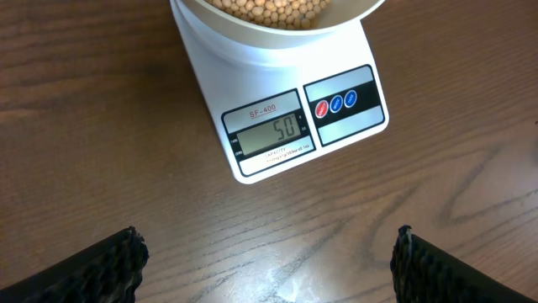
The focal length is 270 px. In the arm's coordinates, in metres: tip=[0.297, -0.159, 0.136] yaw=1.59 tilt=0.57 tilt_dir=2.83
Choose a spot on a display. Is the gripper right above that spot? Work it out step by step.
Display: pixel (277, 130)
Where the gripper would land: (235, 203)
Gap right in the picture ≈ 0.032 m
Gap up in the picture ≈ 0.061 m
Picture right, in the arm's axes = (cos(yaw), sin(yaw)) = (cos(1.59), sin(1.59)) = (-0.019, 1.000)
Picture up, in the arm's axes = (-sin(yaw), cos(yaw)) = (-1.000, -0.019)
Move = gap right * picture right + gap up * picture up = 0.032 * (-0.019, 1.000) + 0.061 * (-1.000, -0.019) = (-0.062, 0.031) m
Goal = tip + move = (0.297, -0.159) + (-0.062, 0.031) = (0.235, -0.128) m
Length of the move = sqrt((-0.062)^2 + 0.031^2) = 0.069 m
Lined up (within 0.02 m)? 0.069 >= 0.02, so no
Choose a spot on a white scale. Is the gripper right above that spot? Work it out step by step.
White scale: pixel (296, 98)
Where the gripper would land: (235, 203)
Gap right in the picture ≈ 0.047 m
Gap up in the picture ≈ 0.090 m
Picture right, in the arm's axes = (cos(yaw), sin(yaw)) = (cos(1.59), sin(1.59)) = (-0.019, 1.000)
Picture up, in the arm's axes = (-sin(yaw), cos(yaw)) = (-1.000, -0.019)
Move = gap right * picture right + gap up * picture up = 0.047 * (-0.019, 1.000) + 0.090 * (-1.000, -0.019) = (-0.091, 0.045) m
Goal = tip + move = (0.297, -0.159) + (-0.091, 0.045) = (0.206, -0.114) m
Length of the move = sqrt((-0.091)^2 + 0.045^2) = 0.102 m
Lined up (within 0.02 m)? 0.102 >= 0.02, so no
